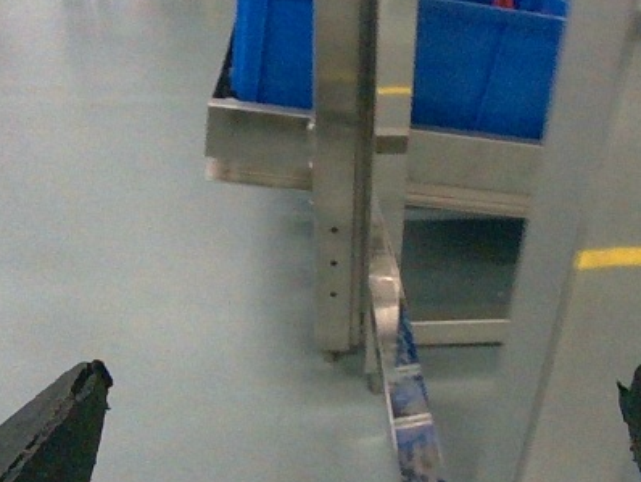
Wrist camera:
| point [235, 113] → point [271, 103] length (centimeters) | 6.9 |
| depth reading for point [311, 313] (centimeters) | 101.1 |
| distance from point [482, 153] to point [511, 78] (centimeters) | 10.2 |
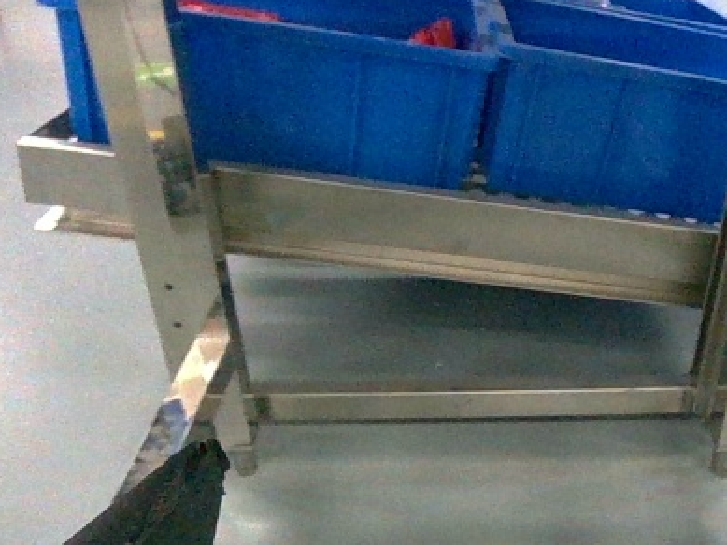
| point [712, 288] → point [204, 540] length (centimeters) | 83.0 |
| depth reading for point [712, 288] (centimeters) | 81.6 |
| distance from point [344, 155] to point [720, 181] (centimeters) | 44.4 |
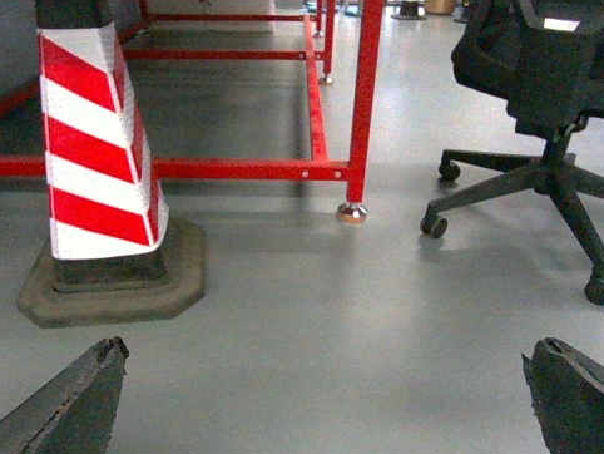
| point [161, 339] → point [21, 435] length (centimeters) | 88.1 |
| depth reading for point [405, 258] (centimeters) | 116.2 |
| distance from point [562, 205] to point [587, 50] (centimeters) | 38.3 |
